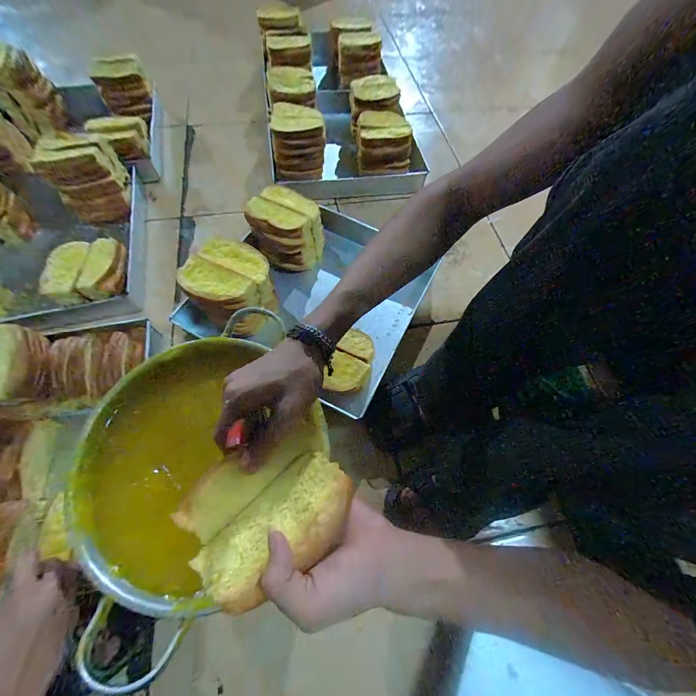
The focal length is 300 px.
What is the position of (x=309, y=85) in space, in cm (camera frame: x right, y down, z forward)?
(-10.3, -71.0, 79.9)

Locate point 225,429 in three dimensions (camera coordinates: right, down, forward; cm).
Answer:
(-10.3, 6.8, 24.7)

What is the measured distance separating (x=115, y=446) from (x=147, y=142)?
0.784 meters

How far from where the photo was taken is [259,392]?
0.250 m

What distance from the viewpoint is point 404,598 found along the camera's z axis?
223 millimetres

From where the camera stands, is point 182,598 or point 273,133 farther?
point 273,133

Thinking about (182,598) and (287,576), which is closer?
(287,576)

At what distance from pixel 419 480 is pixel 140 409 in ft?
1.371

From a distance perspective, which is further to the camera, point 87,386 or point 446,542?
point 87,386

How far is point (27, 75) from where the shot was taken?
0.807m

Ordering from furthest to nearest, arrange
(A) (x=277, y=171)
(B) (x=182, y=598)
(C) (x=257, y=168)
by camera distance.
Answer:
(C) (x=257, y=168), (A) (x=277, y=171), (B) (x=182, y=598)

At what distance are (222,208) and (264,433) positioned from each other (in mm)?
767

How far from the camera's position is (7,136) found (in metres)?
0.682

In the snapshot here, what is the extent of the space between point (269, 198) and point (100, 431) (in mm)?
512

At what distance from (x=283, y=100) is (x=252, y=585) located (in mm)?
957

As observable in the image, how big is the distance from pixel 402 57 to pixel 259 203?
108.2cm

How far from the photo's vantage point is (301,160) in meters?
0.743

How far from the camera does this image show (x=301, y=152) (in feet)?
2.372

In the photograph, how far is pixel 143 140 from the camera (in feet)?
2.451

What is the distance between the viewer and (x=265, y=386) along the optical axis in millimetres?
251

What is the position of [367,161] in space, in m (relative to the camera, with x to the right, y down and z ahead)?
(0.049, -0.477, 0.753)

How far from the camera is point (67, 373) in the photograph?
50.3 centimetres

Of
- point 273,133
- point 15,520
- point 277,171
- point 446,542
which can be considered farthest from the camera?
point 277,171
